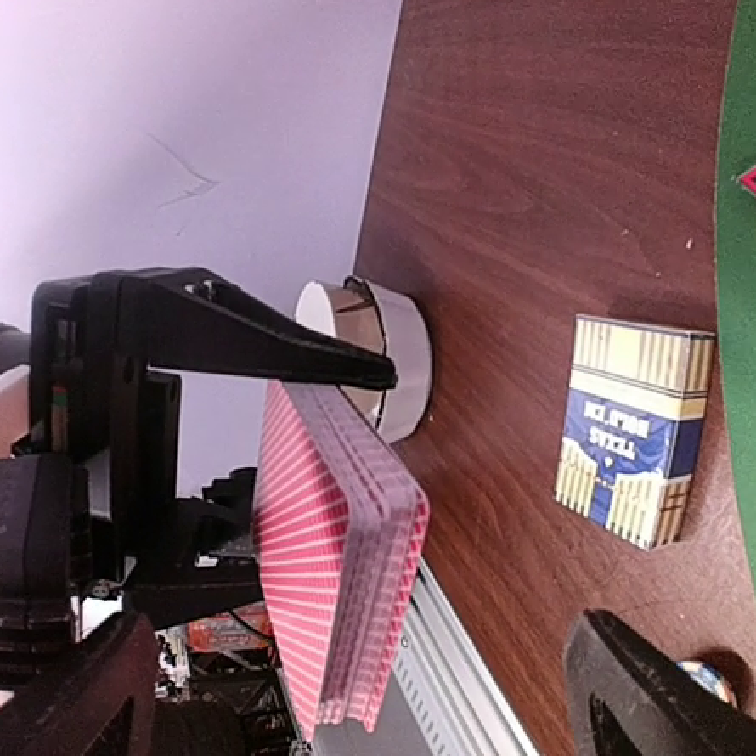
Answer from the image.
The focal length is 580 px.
the blue-and-yellow card box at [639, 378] horizontal offset from tool tip: 114 millimetres to the right
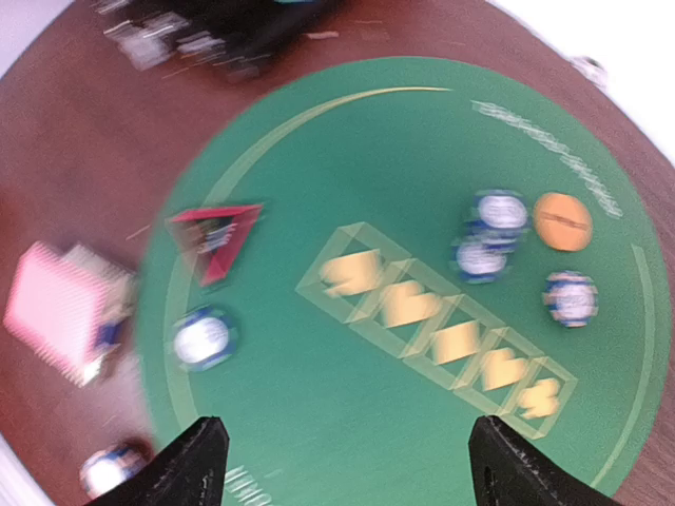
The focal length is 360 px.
the orange disc horizontal offset from tool tip: 180 millimetres to the right
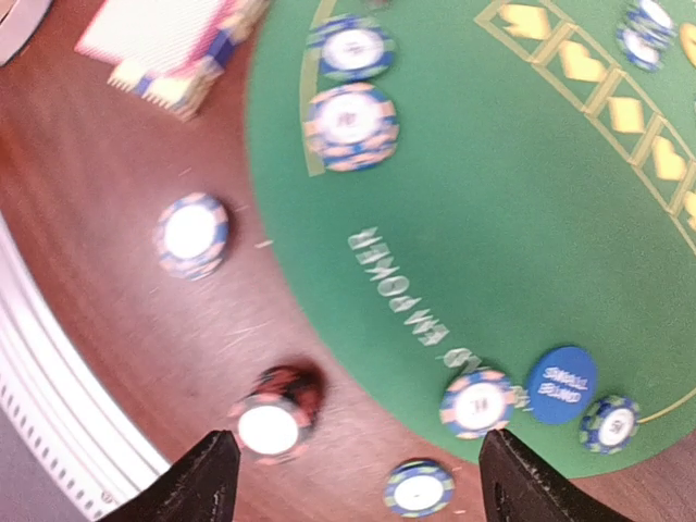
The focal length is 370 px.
the blue disc at [561, 385] horizontal offset from tool tip: 120 millimetres to the right
